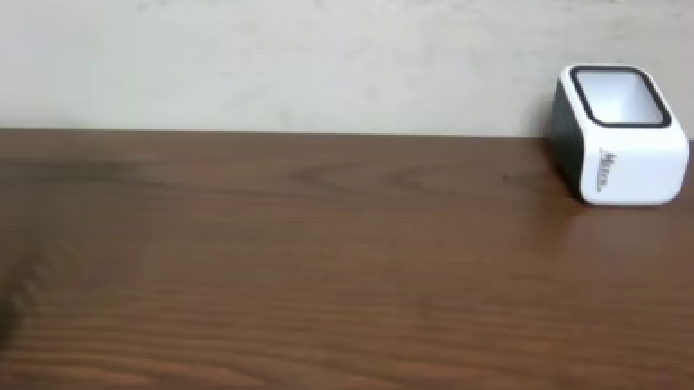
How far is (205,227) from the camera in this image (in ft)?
1.486

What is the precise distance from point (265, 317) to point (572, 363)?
185 millimetres

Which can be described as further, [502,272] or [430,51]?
[430,51]

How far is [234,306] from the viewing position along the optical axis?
37.0cm

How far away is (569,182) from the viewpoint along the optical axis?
533mm

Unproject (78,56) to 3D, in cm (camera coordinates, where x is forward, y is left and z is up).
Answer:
(59.0, 27.1, 13.9)

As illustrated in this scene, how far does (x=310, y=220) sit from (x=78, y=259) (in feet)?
0.569

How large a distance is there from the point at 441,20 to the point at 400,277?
11.10 inches

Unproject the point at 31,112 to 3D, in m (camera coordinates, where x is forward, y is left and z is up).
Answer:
(0.618, 0.335, 0.088)

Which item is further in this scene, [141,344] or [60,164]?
[60,164]

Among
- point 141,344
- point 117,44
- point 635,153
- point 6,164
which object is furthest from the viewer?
point 117,44

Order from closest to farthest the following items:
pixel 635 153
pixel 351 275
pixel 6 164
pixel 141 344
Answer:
pixel 141 344, pixel 351 275, pixel 635 153, pixel 6 164

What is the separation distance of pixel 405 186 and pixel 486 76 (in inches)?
6.18

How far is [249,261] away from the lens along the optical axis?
0.415 meters

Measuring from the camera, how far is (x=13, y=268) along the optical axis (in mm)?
400

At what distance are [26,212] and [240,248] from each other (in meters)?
0.186

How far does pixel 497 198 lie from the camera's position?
0.504 metres

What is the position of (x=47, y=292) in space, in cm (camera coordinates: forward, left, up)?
(37.8, 19.8, -6.4)

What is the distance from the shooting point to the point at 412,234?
451mm

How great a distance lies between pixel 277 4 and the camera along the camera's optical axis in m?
0.561

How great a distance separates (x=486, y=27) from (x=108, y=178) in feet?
1.241

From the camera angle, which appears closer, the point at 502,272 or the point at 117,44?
the point at 502,272

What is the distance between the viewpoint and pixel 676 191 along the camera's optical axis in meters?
0.489
